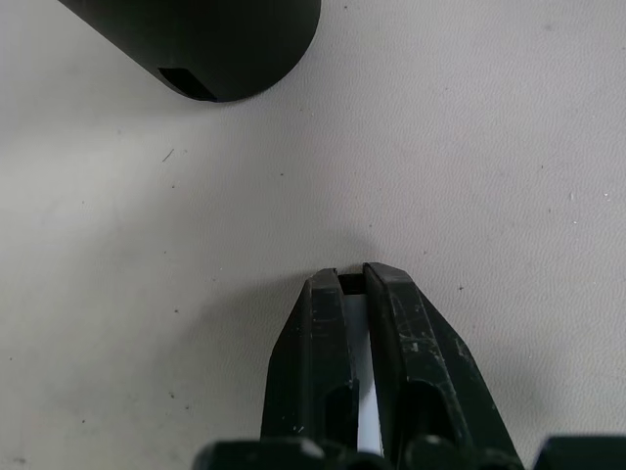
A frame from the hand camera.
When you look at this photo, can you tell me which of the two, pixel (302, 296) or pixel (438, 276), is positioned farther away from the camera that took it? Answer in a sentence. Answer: Looking at pixel (302, 296) and pixel (438, 276), the one further back is pixel (438, 276).
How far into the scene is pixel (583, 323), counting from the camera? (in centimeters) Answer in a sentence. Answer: In camera coordinates, pixel (583, 323) has a depth of 10.6 cm.
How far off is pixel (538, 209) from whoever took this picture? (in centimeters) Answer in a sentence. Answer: In this image, the depth of pixel (538, 209) is roughly 11.3 cm.
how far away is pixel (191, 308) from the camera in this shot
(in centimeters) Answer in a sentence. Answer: The camera is separated from pixel (191, 308) by 12.3 cm.
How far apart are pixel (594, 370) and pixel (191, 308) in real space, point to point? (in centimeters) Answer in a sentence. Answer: From pixel (594, 370) to pixel (191, 308) it is 11.7 cm.
